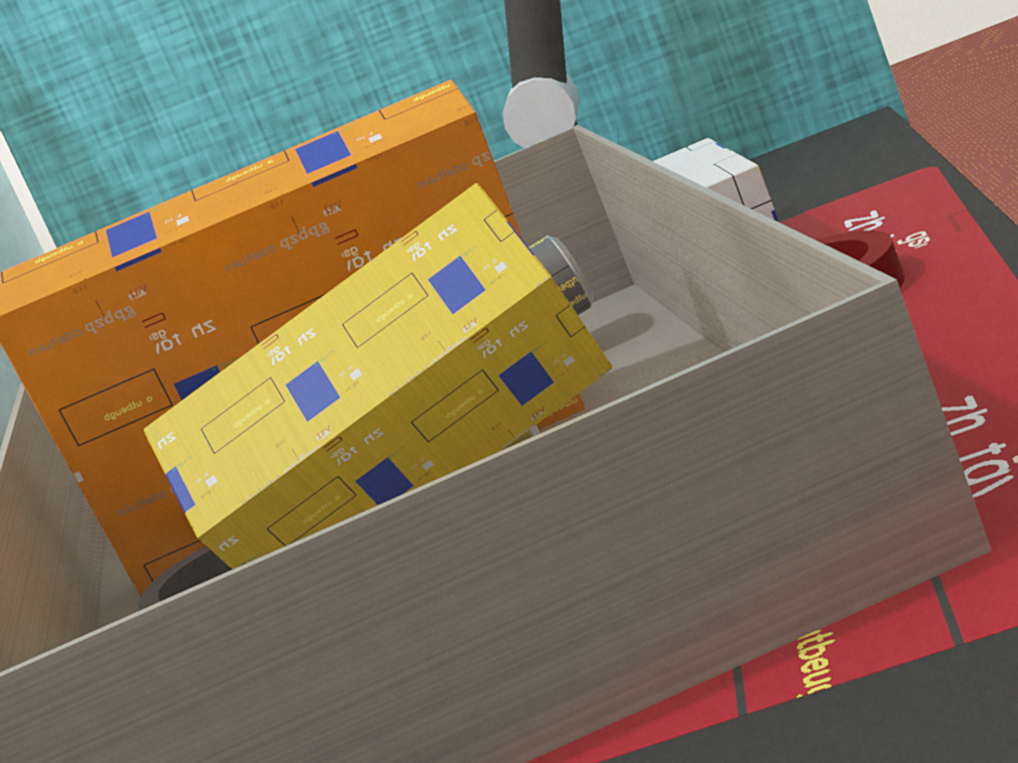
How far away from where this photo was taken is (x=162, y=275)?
1034 millimetres

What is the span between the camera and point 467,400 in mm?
850

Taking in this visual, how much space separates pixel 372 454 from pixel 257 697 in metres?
0.137

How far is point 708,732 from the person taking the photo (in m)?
0.737

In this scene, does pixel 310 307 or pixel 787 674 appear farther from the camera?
pixel 310 307

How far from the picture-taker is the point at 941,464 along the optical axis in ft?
2.536

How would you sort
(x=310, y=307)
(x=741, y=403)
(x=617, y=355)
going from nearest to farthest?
(x=741, y=403) < (x=310, y=307) < (x=617, y=355)

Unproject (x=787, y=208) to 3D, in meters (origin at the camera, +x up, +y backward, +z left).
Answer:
(0.123, -1.400, -0.199)

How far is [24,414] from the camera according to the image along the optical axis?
118.1cm

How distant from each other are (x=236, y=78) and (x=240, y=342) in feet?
1.835

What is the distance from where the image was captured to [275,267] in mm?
1050

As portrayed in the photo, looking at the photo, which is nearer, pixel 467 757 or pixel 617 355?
pixel 467 757

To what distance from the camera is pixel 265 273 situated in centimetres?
105.0

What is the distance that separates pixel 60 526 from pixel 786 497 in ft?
1.725

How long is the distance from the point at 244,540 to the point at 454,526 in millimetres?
135

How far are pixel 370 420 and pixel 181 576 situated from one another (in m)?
0.284

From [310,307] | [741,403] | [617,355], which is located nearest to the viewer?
[741,403]

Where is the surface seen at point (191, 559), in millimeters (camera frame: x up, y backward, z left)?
(-98, -1078, 174)

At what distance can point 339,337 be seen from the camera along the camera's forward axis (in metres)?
0.856

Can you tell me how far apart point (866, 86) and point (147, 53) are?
0.574 m

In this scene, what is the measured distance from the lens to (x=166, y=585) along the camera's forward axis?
1060 millimetres

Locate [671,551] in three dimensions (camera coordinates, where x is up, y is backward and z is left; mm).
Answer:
(-66, -762, -63)
